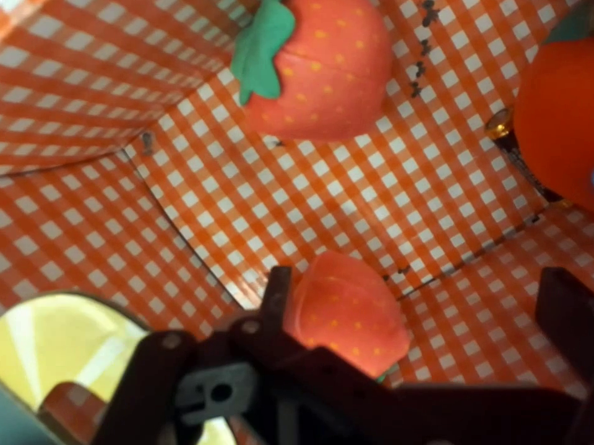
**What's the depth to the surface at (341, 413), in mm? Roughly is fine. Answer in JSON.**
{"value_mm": 80}

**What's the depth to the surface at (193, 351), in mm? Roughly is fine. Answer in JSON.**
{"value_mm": 109}

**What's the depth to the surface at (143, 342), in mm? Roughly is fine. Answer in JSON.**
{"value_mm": 110}

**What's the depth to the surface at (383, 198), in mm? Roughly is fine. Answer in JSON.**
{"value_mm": 243}

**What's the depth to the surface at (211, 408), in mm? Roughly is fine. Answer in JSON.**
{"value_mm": 115}

